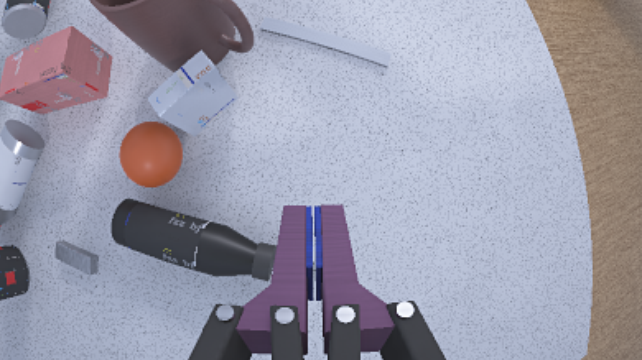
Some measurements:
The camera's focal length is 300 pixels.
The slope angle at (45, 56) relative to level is 0°.
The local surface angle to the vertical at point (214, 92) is 0°.
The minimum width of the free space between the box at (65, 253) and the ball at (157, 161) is 104 millimetres.
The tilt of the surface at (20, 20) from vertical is 0°.
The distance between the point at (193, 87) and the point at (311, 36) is 130 millimetres.
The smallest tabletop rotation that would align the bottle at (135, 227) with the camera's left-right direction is 11°.
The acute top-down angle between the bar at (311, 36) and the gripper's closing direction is 19°.
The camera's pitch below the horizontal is 86°.
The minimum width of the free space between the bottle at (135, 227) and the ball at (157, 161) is 15 millimetres.
